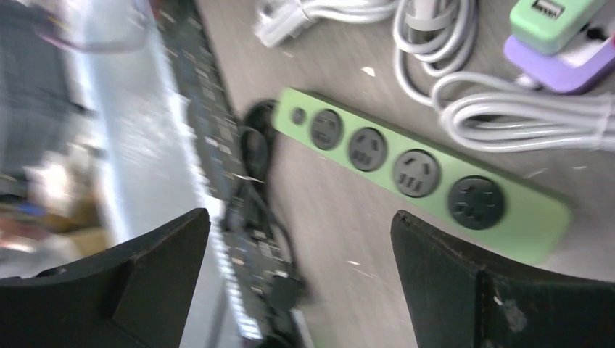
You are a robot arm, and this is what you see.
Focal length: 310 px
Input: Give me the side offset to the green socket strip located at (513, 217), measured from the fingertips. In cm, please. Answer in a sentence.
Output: In the left-right direction, the green socket strip located at (513, 217) is displaced from the claw by 13.5 centimetres to the right.
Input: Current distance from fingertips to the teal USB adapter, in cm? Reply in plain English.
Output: Distance from the fingertips to the teal USB adapter: 14.5 centimetres.
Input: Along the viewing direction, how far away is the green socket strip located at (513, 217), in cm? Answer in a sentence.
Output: In camera coordinates, the green socket strip located at (513, 217) has a depth of 19.5 centimetres.
